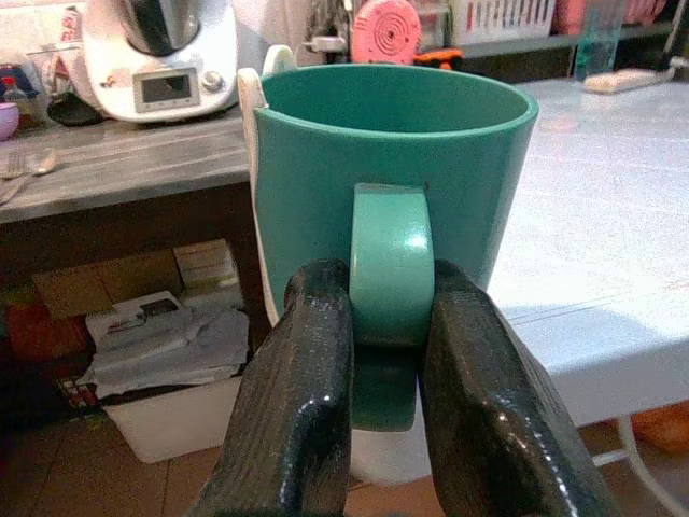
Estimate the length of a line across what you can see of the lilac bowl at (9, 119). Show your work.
Real span ≈ 6.9 cm
Endpoints: (9, 102), (9, 137)
Apparent span = 137 − 102 = 35 px
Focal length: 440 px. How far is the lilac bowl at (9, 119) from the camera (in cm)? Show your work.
Distance from the camera = focal length × real span / apparent span = 440 × 6.9 / 35 = 86.7 cm
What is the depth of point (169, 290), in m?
1.093
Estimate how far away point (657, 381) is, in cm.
19.8
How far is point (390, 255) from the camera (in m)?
0.078
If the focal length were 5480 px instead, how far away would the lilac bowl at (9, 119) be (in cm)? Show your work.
Distance from the camera = focal length × real span / apparent span = 5480 × 6.9 / 35 = 1080.3 cm
